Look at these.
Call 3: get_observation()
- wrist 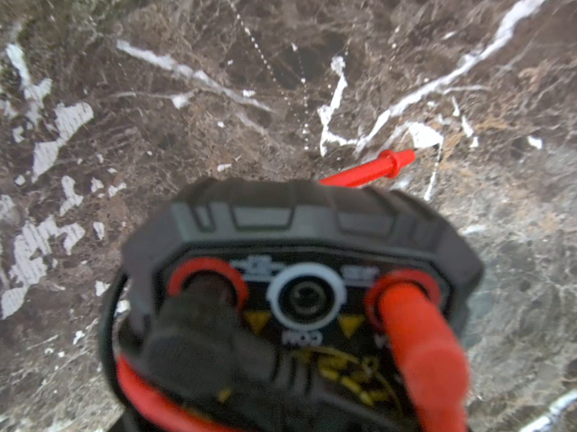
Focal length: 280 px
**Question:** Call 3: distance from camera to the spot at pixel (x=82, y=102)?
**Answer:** 14.7 centimeters, roughly.

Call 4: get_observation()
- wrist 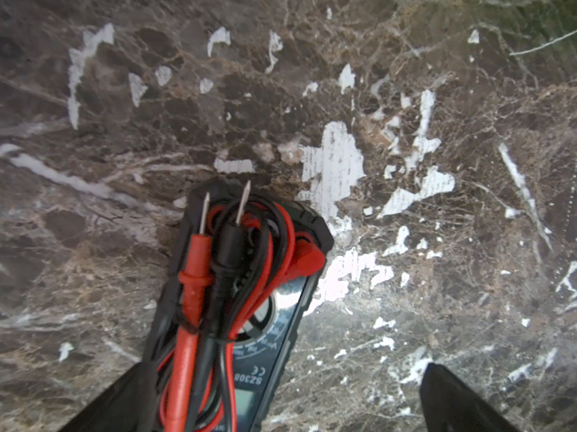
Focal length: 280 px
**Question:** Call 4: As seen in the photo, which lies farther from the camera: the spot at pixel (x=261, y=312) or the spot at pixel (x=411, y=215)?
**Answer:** The more distant is the spot at pixel (x=411, y=215).

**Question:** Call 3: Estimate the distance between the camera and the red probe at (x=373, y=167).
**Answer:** 13.2 centimeters or so.

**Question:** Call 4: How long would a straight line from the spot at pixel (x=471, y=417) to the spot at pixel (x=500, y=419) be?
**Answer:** Just about 0.6 centimeters.

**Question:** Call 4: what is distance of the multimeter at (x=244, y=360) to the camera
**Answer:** Depth: 12.8 centimeters.

